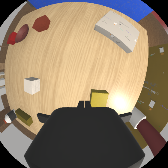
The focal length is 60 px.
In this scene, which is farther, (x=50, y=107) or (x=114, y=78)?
(x=50, y=107)

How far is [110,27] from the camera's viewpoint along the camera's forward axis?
0.339 ft

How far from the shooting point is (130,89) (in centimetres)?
16.5

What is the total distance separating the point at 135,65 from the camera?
0.149 m

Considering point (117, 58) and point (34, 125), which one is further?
point (34, 125)

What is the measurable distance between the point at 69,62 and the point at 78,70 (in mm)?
31

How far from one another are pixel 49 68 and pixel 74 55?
79 millimetres

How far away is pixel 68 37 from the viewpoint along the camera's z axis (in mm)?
137

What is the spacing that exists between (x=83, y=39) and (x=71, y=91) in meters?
0.147

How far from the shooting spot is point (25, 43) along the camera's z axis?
5.28 inches

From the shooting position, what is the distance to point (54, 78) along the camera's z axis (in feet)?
0.535

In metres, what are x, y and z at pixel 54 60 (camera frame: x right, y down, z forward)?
(-0.082, -0.064, 0.152)

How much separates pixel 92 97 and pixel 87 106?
5.7cm

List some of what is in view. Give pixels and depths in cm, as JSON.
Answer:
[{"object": "block", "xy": [98, 98], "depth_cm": 14.5}, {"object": "box", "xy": [118, 31], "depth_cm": 10.4}]

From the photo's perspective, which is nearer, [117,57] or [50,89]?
[117,57]

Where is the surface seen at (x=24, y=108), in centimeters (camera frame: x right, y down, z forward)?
(-29.8, 12.4, 19.7)

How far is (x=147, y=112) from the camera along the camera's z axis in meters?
0.183

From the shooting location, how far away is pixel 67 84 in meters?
0.166
